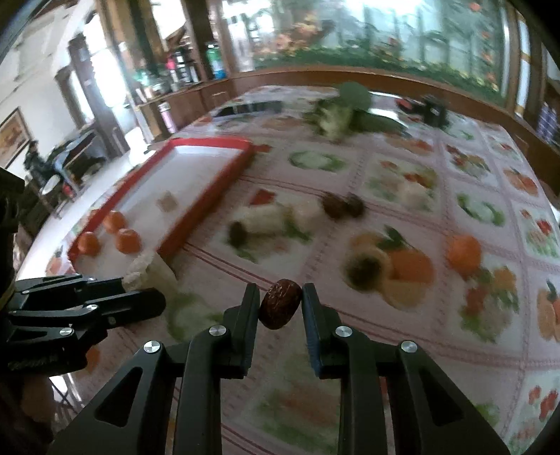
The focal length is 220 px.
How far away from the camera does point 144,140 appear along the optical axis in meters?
1.850

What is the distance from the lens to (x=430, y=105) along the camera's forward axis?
0.311 m

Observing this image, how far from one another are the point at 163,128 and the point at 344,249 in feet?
7.141

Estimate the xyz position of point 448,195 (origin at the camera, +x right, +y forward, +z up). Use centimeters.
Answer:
(20.9, 21.0, 4.1)

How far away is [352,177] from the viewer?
0.822 feet

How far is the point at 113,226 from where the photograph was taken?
0.783ft

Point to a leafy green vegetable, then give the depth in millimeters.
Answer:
(336, 111), 316 millimeters

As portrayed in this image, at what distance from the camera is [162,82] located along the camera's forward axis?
1269 mm

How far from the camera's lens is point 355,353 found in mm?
62

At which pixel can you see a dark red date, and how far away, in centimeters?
[280, 304], 10.7 centimeters

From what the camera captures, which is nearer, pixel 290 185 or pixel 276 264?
pixel 276 264

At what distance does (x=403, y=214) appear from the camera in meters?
0.203

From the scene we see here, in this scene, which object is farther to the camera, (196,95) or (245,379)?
(196,95)

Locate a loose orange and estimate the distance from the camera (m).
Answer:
[464,254], 0.136 m

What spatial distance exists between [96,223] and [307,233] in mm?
330

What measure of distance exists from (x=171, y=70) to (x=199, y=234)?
1.868m

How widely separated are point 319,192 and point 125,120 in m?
4.661

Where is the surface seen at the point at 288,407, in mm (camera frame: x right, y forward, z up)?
(6, 111, -122)

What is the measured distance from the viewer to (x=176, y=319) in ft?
0.544

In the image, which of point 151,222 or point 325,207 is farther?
point 151,222
